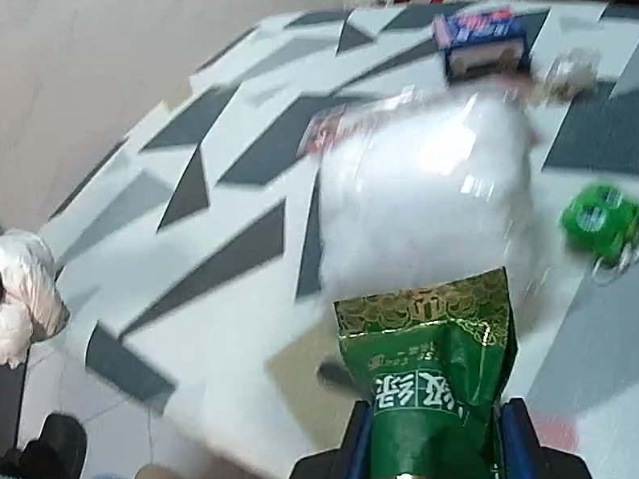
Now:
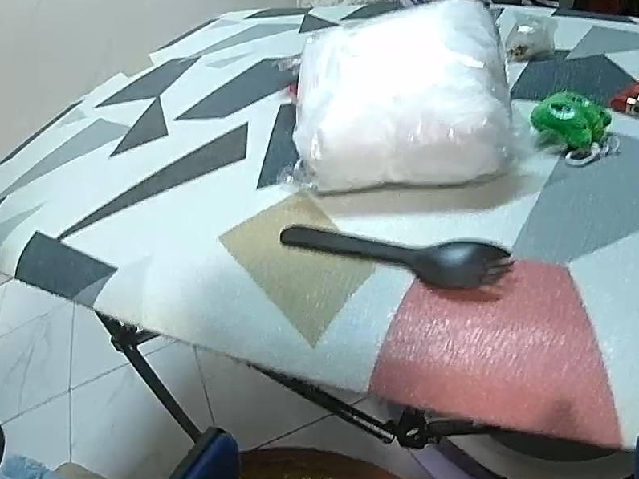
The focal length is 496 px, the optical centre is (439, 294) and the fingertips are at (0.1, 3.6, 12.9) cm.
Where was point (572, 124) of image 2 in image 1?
[601, 236]
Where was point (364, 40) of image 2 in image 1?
[382, 159]
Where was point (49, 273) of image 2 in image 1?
[115, 374]
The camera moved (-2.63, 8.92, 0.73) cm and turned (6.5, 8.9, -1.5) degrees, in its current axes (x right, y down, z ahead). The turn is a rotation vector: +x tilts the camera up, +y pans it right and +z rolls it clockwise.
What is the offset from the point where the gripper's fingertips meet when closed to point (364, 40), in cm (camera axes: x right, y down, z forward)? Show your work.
Match in image 1: (382, 159)
Lens distortion: too large to triangulate
Depth ≈ 22.3 cm
Right of the camera ≈ -3.8 cm
Down from the camera ≈ -12.8 cm
From the fingertips = (right, down, depth) - fingertips = (-3.8, -12.8, 22.3) - (0.1, 3.6, 12.9) = (-3.9, -16.4, 9.4) cm
Would the fingertips close on that exact spot? no
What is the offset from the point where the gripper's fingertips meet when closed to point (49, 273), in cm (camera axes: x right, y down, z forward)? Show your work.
Match in image 1: (115, 374)
Lens distortion: too large to triangulate
Depth ≈ 22.7 cm
Right of the camera ≈ -23.2 cm
Down from the camera ≈ -1.3 cm
From the fingertips = (right, down, depth) - fingertips = (-23.2, -1.3, 22.7) - (0.1, 3.6, 12.9) = (-23.3, -4.9, 9.8) cm
Would the fingertips close on that exact spot? no
